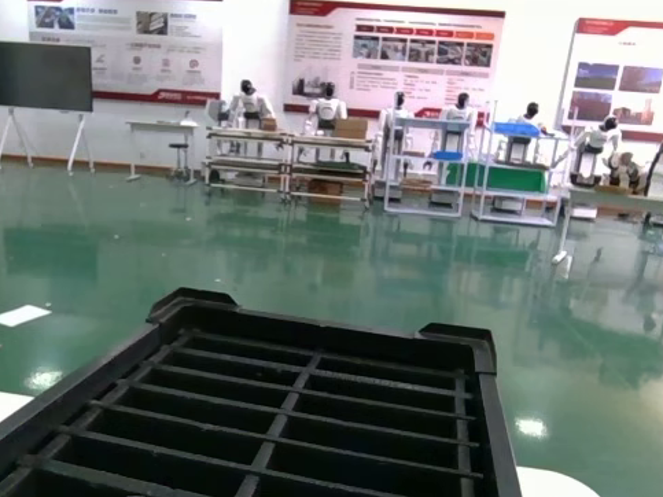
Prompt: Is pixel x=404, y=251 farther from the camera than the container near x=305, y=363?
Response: Yes

